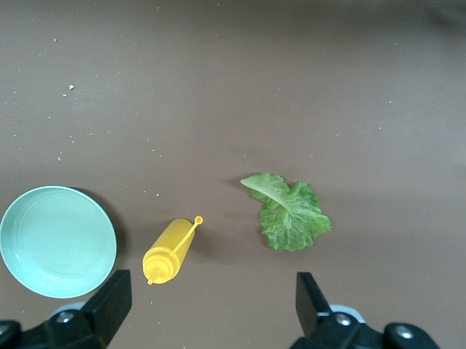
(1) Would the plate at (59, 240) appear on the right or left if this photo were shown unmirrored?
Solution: left
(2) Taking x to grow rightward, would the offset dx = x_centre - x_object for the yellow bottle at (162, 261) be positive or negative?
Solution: positive
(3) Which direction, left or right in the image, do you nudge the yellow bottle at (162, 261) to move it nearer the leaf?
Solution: right
